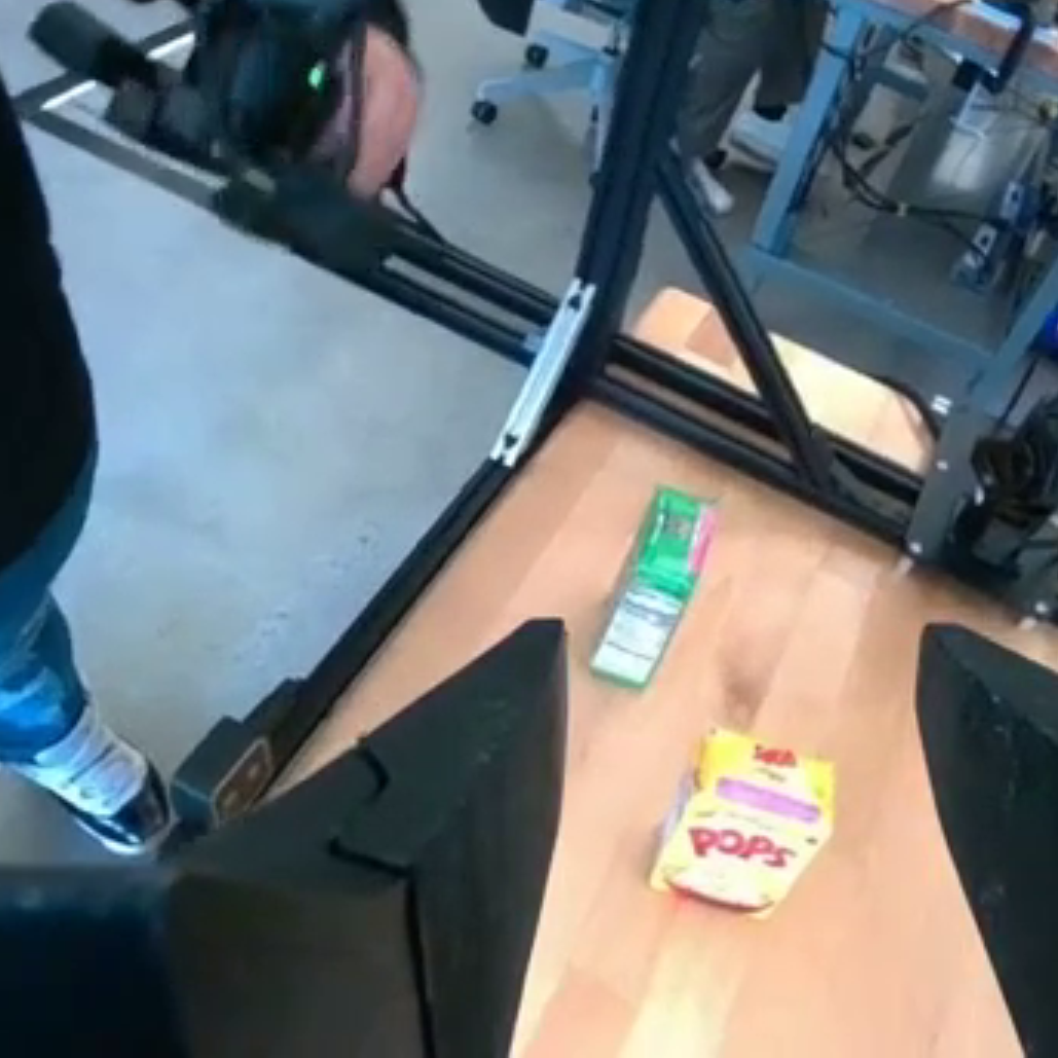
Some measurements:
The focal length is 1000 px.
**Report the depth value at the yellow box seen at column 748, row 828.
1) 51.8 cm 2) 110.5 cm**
1

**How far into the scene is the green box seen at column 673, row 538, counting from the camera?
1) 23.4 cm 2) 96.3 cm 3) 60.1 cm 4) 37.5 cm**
3

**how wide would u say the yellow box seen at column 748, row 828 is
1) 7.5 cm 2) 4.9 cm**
1

